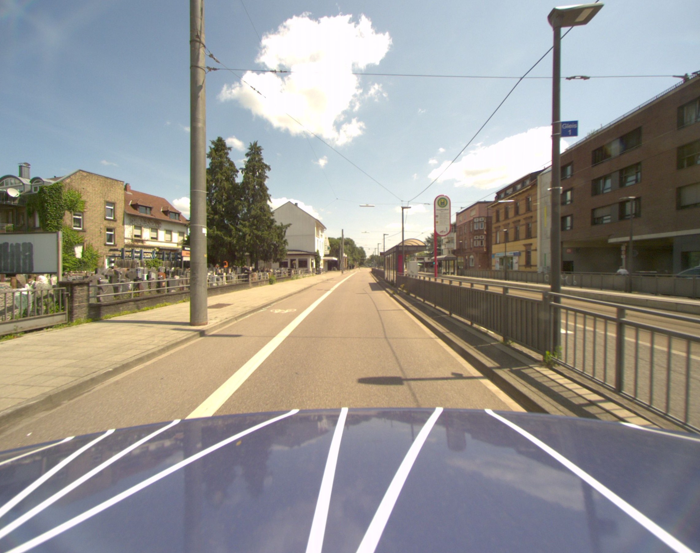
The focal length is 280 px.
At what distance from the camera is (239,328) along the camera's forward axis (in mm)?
7756

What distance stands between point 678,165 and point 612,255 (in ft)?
49.8

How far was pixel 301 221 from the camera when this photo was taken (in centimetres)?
5288

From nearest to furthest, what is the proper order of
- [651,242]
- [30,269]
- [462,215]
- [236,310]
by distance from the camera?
[30,269] < [236,310] < [651,242] < [462,215]

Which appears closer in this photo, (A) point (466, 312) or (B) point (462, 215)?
(A) point (466, 312)

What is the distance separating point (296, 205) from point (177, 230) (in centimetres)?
2065

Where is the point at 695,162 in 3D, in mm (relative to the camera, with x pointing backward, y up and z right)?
(-19638, 7890, 23962)

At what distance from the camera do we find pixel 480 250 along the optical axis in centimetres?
5626

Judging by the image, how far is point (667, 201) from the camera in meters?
21.3

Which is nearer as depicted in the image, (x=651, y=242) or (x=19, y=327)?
(x=19, y=327)

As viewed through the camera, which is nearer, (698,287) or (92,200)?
(698,287)

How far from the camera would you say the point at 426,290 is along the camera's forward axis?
9.83 m

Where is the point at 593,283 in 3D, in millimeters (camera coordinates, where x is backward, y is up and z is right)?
(-16321, -387, 13929)

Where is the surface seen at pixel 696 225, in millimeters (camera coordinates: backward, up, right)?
(-19442, 3481, 23630)

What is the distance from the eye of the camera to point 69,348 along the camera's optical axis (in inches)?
209

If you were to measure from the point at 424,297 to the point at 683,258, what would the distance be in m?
23.8

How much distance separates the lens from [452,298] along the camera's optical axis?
7181mm

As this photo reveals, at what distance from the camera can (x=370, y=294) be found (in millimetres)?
16217

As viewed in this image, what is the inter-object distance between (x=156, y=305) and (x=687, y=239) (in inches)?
1268

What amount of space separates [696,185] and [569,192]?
1289 cm

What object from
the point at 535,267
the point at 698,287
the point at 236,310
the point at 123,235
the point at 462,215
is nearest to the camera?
the point at 236,310

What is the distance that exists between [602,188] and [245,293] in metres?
33.8

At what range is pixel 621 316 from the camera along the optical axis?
9.87 meters
